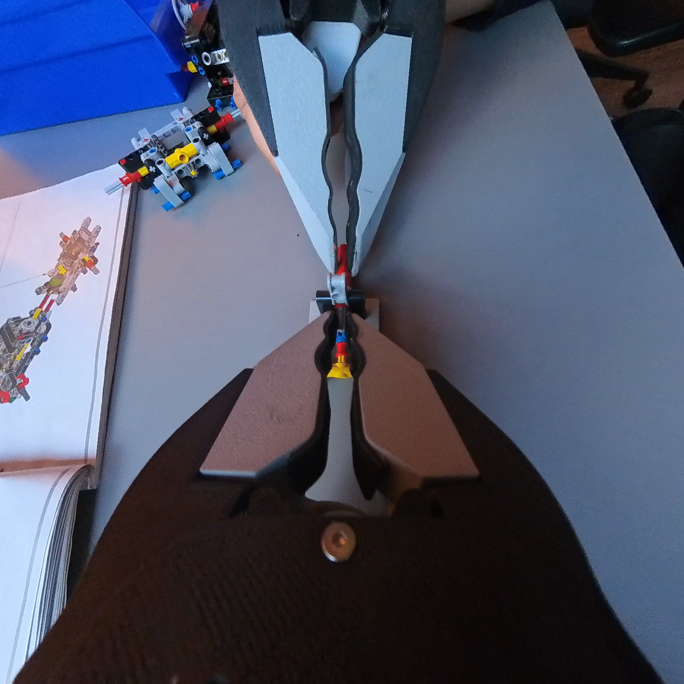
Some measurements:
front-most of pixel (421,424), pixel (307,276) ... pixel (421,424)
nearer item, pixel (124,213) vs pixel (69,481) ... pixel (69,481)
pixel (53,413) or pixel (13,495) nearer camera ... pixel (13,495)
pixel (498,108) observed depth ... 20.2 cm
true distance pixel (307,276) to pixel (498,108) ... 18.0 cm
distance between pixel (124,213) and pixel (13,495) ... 20.5 cm
